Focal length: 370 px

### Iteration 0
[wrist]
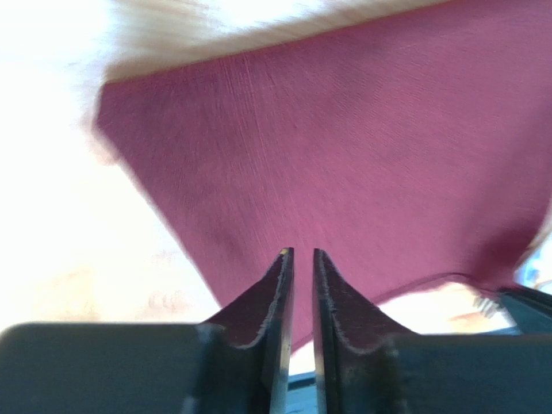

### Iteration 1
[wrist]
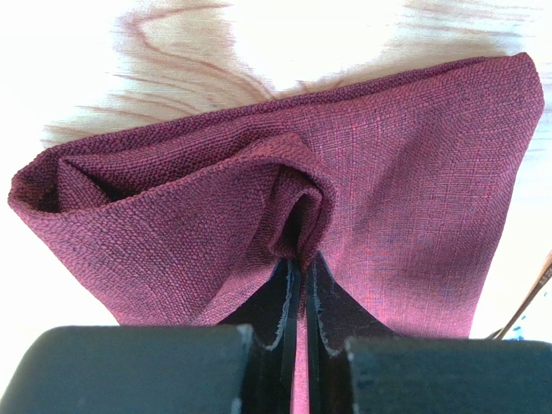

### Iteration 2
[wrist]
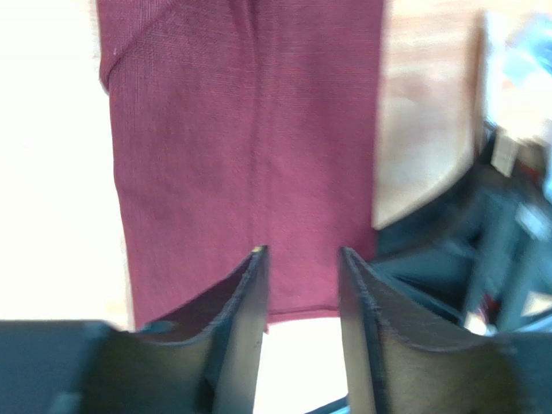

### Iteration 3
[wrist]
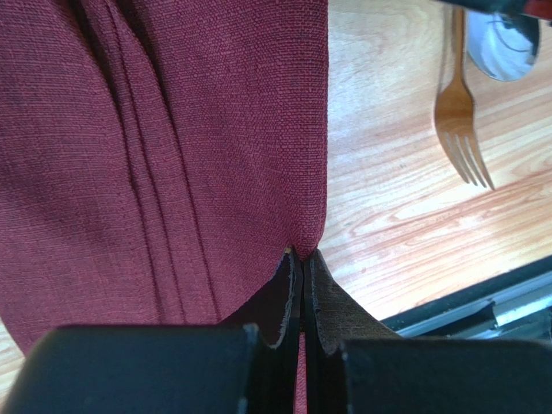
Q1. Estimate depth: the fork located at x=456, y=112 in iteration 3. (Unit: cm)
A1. 17

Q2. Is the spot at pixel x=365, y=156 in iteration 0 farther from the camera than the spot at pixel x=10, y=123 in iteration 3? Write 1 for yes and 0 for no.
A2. 1

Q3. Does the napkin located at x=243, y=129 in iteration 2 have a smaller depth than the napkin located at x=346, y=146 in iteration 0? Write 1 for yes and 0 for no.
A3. 0

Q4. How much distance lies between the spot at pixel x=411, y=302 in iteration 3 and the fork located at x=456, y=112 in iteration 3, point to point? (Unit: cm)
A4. 13

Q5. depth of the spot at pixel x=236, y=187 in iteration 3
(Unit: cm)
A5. 16

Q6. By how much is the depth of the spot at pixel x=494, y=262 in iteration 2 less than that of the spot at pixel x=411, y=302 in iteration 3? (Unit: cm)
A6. 6

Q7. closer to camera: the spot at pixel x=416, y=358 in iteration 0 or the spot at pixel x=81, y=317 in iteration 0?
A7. spot at pixel x=416, y=358 in iteration 0

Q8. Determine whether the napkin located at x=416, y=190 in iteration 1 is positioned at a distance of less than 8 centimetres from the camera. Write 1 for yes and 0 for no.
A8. 0

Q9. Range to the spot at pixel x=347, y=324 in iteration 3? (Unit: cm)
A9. 8

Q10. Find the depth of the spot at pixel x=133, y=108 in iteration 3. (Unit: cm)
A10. 15

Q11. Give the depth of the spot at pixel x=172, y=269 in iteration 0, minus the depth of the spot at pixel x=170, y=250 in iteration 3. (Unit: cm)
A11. 5

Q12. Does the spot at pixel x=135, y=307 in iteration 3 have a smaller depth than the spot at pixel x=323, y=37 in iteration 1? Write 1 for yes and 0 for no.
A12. 0

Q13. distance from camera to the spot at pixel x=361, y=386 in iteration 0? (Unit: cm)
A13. 5

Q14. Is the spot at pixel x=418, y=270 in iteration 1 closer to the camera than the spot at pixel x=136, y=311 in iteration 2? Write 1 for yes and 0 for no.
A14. 1

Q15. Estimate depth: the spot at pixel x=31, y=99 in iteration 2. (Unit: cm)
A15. 21

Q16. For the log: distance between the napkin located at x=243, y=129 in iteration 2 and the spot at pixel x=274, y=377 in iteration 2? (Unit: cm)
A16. 20

